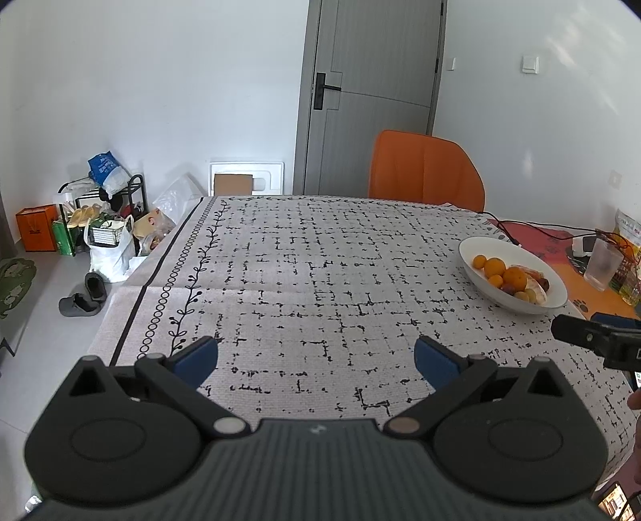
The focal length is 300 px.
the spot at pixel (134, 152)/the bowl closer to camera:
The bowl.
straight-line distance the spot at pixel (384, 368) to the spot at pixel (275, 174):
66.1 inches.
